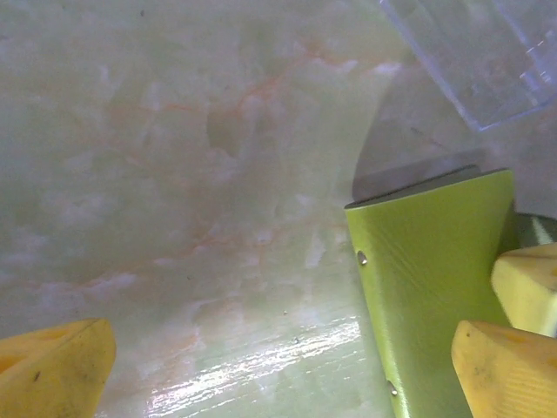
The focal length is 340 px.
(1) please estimate depth for the point at (543, 74)
Round it. Say it as you would aloud.
Solution: seven inches
(2) How far into the scene is the point at (120, 125), counting from the camera? Round it. Say it as you would aloud.
Solution: five inches
(3) Guess how far the point at (384, 347) is from the lens. Round it. Say it as you would aloud.
Solution: six inches
(4) How far back from the lens is the point at (385, 313)? Round it. Say it as you would aloud.
Solution: six inches
(5) Let me know the depth of the point at (481, 27). Round it. Say it as you would aloud.
Solution: seven inches
